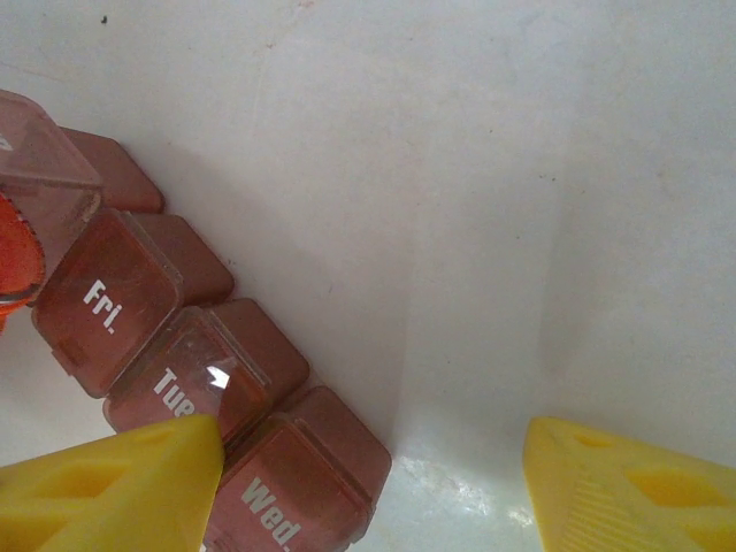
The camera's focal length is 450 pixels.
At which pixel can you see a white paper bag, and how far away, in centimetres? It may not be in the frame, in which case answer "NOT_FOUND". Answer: NOT_FOUND
Find any containers and give the pixel. It may not be in the frame, in which case answer "NOT_FOUND". Answer: (194, 346)
